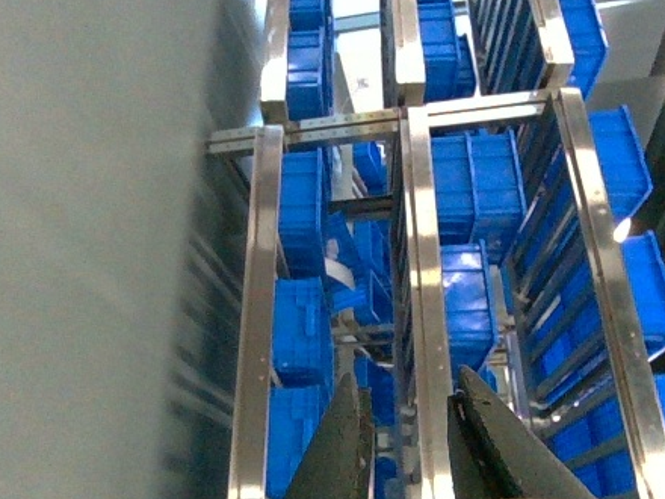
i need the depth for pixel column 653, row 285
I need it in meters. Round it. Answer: 1.77
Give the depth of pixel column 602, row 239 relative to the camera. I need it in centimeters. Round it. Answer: 180
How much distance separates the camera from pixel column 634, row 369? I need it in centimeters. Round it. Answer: 162
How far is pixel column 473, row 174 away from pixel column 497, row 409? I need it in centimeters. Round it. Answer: 204
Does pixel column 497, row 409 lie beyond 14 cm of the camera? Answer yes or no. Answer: No
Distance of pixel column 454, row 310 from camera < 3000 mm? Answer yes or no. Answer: Yes
